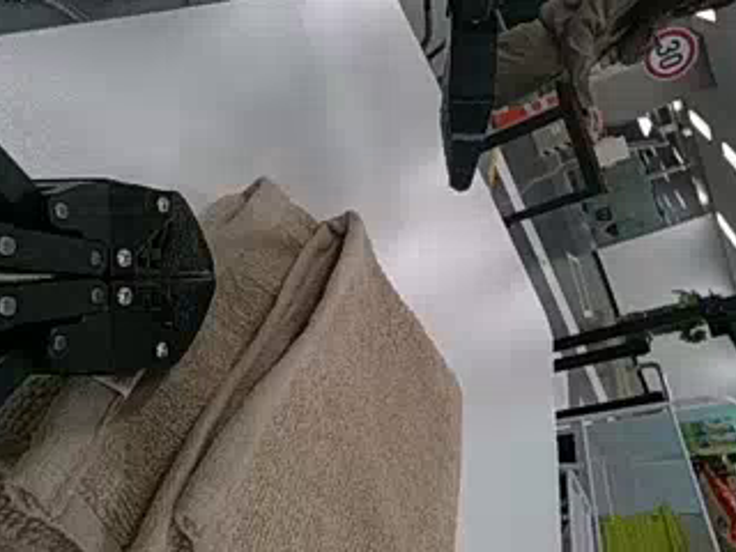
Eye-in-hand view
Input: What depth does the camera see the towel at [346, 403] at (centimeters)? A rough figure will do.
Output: I'd say 22cm.
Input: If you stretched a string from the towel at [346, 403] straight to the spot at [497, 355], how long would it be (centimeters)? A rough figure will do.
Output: Somewhere around 36cm.
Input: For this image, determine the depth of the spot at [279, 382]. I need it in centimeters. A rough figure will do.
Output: I'd say 19cm.
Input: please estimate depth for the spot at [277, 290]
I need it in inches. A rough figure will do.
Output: It's roughly 8in from the lens.
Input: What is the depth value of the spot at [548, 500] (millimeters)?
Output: The spot at [548, 500] sits about 541mm away.
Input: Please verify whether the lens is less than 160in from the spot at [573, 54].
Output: Yes.
